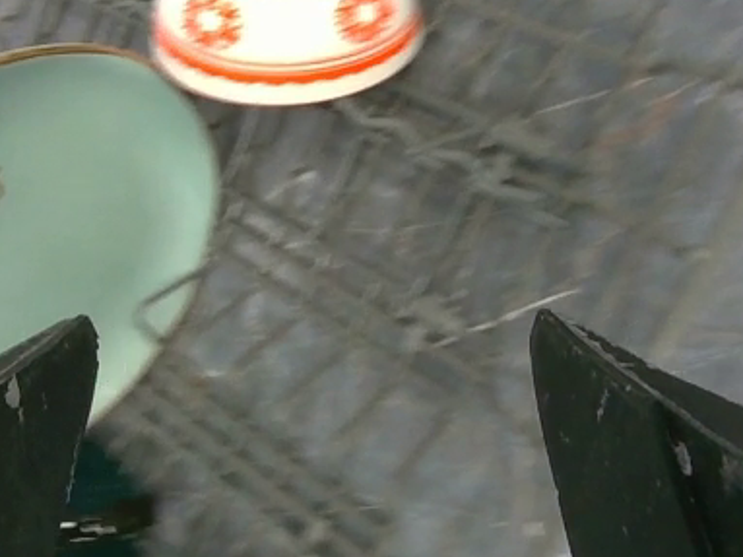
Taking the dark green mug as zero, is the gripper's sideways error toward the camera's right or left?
right
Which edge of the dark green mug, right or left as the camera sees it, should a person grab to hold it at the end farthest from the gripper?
left
